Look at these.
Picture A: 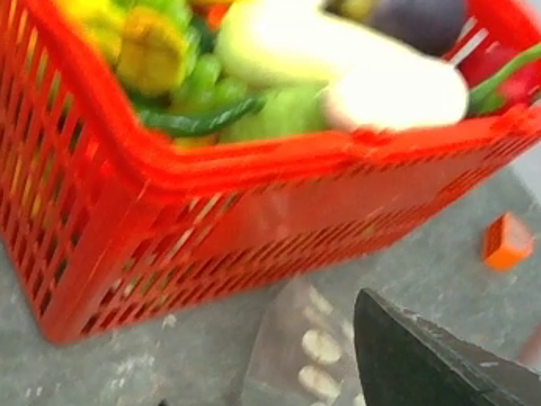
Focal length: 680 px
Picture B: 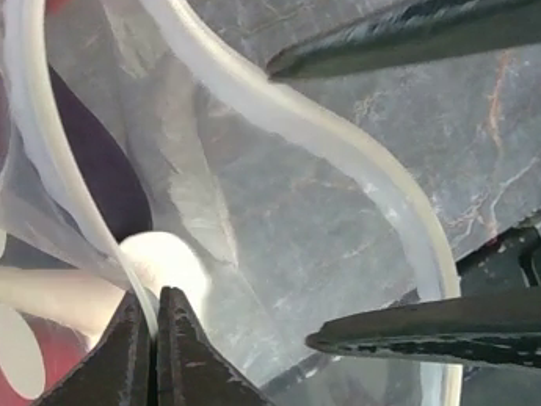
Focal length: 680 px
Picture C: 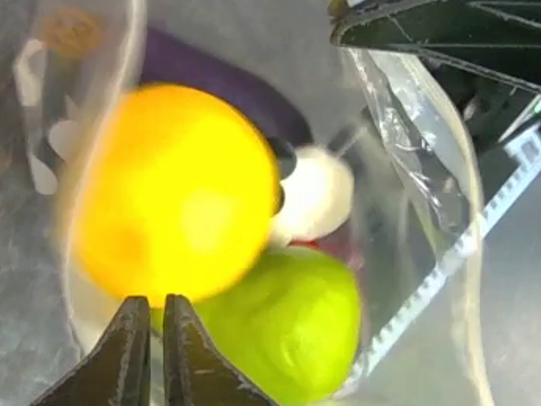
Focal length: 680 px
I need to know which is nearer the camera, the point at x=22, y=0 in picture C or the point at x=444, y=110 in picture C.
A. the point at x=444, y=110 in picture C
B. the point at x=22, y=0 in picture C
A
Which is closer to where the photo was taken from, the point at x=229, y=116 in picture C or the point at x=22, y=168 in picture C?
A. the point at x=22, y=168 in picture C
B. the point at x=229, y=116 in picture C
B
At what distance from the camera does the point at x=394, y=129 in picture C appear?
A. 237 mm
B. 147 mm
A
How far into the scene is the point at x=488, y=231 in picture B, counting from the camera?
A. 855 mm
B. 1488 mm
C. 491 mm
C
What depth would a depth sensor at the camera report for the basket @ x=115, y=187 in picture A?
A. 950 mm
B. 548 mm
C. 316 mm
C
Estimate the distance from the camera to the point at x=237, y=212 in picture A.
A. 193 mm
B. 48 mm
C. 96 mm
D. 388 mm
D
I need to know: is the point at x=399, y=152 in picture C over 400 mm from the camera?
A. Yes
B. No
B
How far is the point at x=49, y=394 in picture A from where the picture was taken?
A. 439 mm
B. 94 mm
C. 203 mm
A
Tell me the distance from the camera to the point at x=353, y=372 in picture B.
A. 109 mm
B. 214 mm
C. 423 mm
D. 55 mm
C
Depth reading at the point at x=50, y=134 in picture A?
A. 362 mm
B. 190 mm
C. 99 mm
A
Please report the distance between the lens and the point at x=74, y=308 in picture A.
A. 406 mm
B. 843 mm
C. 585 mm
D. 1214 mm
A
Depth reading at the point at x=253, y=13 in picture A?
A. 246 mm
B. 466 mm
B
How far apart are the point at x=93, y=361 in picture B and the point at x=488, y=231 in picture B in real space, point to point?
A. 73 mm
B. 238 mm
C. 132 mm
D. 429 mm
D
